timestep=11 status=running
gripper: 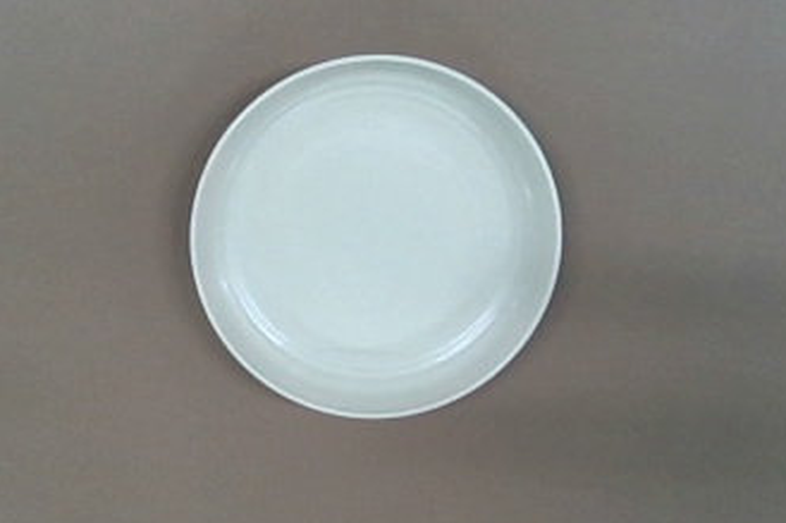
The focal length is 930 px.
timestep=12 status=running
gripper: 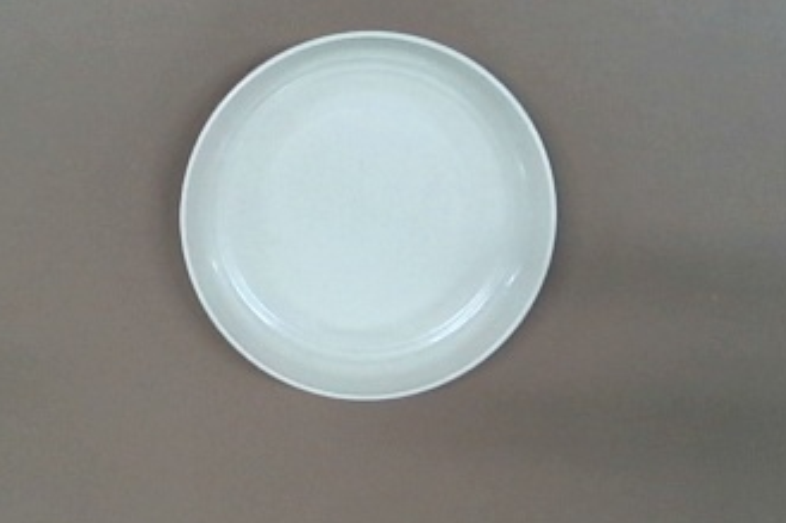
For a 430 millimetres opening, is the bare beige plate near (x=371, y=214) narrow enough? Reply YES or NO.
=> YES
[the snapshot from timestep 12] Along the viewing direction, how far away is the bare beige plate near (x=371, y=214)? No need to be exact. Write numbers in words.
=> five hundred nine millimetres
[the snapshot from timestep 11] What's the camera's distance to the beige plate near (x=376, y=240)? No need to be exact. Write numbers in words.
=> five hundred fifteen millimetres
